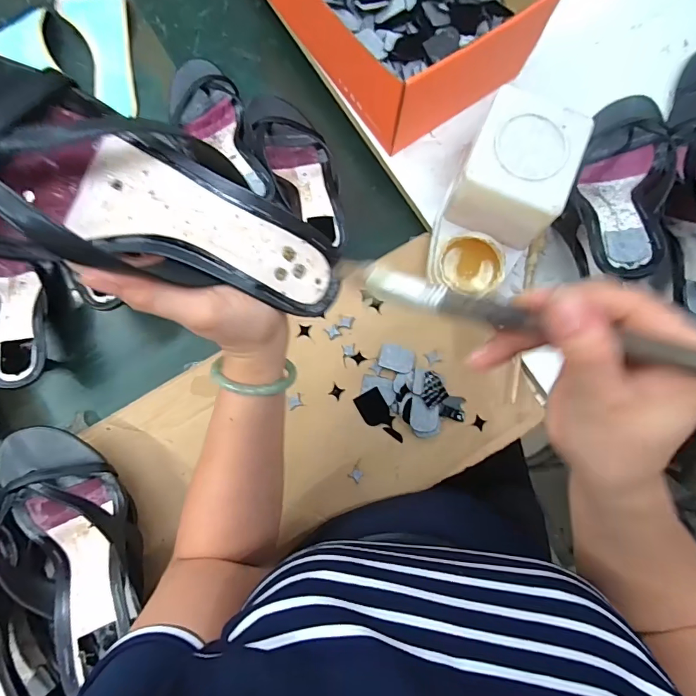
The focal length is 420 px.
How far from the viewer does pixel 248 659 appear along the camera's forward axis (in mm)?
203

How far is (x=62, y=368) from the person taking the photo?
0.49 metres

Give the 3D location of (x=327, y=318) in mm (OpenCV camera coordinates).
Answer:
(-23, -32, 473)

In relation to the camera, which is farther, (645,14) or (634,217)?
(645,14)

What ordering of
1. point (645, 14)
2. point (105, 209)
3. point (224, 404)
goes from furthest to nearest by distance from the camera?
point (645, 14)
point (224, 404)
point (105, 209)

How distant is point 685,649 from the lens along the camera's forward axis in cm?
25.8

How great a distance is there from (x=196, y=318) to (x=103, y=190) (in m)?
0.09

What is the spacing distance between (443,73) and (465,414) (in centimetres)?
34.6

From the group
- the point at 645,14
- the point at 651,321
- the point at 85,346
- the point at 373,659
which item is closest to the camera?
the point at 651,321

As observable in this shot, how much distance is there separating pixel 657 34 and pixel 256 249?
637 millimetres

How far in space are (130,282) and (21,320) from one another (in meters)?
0.35

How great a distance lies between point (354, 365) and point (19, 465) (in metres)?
0.33

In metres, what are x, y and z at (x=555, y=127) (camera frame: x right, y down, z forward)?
(0.193, -0.205, 0.401)

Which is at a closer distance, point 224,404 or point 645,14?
point 224,404

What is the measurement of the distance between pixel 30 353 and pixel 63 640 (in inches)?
10.60

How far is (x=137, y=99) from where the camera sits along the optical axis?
0.54 m

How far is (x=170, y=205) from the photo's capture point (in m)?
0.24

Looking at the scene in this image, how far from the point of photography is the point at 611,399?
7.06 inches

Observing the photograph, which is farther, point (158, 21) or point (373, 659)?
point (158, 21)

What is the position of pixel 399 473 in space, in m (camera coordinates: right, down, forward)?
(0.057, 0.137, 0.461)

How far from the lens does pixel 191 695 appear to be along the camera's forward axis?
18.6 centimetres

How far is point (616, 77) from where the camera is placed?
21.56 inches

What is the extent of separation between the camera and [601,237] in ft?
1.29
